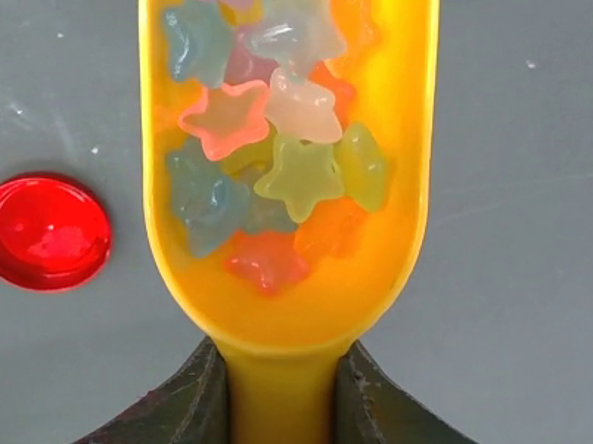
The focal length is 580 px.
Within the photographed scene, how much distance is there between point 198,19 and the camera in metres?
0.111

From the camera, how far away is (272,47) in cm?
11.2

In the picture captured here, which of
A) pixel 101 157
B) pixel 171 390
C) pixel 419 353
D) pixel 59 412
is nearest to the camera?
pixel 171 390

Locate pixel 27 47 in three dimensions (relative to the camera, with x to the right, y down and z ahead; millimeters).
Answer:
(-120, -77, 260)

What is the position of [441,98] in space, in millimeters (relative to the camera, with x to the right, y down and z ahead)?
(81, -68, 324)

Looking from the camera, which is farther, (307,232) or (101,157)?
(101,157)

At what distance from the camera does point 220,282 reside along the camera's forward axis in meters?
0.117

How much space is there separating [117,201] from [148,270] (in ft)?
0.150

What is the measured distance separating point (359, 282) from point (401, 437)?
41mm

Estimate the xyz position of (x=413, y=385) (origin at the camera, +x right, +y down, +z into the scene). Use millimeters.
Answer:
(88, 123, 428)

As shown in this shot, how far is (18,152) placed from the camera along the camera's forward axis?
11.00 inches

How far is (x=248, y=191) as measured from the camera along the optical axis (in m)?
0.115

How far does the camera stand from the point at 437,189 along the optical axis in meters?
0.351

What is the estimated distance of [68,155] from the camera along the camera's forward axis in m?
0.286

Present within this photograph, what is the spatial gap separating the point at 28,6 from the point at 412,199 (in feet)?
0.699

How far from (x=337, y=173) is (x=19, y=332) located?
0.275m

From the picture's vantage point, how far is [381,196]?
11.8 centimetres

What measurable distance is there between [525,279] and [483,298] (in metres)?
0.034

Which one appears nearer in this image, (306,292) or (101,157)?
(306,292)

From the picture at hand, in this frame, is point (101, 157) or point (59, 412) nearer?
point (101, 157)

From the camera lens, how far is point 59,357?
337 mm

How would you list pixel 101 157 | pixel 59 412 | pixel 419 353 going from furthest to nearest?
pixel 419 353
pixel 59 412
pixel 101 157

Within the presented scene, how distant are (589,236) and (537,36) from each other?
0.156 m
